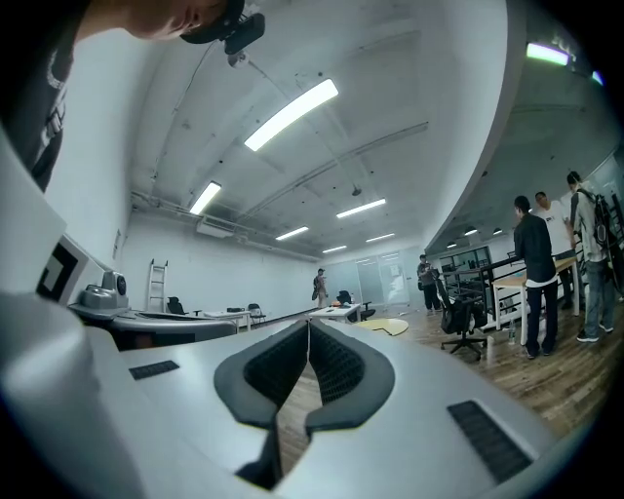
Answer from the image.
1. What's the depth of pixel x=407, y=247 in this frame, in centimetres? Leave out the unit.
610.7
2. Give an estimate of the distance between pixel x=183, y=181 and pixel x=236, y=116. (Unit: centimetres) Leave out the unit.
195.0
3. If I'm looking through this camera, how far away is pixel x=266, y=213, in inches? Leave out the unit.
189.9
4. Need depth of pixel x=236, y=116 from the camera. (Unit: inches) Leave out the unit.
58.8
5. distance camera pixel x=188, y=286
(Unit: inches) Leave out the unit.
128.4
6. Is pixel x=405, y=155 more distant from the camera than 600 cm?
No.
